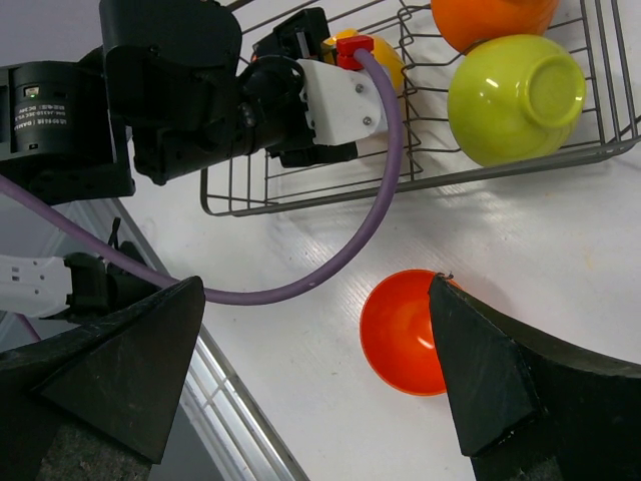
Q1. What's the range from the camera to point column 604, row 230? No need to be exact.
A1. 0.35 meters

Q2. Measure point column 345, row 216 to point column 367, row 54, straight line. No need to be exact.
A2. 0.25 meters

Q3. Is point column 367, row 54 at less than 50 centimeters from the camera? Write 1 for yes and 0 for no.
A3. 1

